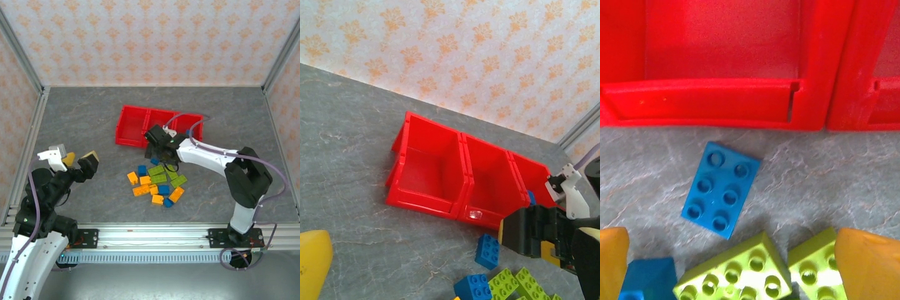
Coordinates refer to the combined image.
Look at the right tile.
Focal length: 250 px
Question: Fingertips to the blue brick at (721, 189): how far? No need to be exact.
Answer: 5 cm.

